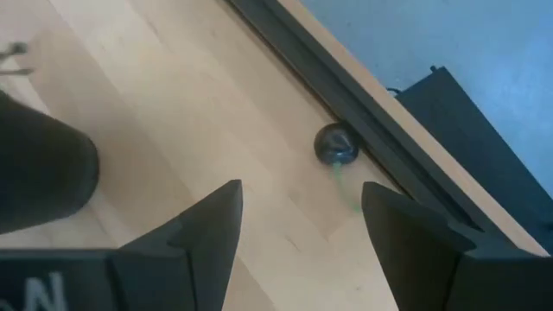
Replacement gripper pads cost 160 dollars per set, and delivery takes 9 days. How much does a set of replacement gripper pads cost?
160 dollars
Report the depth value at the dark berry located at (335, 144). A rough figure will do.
16 cm
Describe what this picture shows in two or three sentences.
The view looks down on a light wooden surface, with two dark gripper fingers reaching in from the bottom. Between and beyond them is a small, shiny, dark round object with a thin green stem-like strip. A dark rounded object is at the left edge, and a dark strip runs diagonally past a bluish-grey area at the upper right.
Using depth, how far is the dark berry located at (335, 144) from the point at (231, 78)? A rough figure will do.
8 cm
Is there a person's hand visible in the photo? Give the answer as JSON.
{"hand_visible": "no"}
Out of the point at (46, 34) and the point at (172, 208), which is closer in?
The point at (172, 208)
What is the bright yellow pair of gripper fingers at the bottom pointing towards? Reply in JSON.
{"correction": "The gripper fingers are dark, not bright yellow", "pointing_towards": "the wooden surface and the small round object on it"}
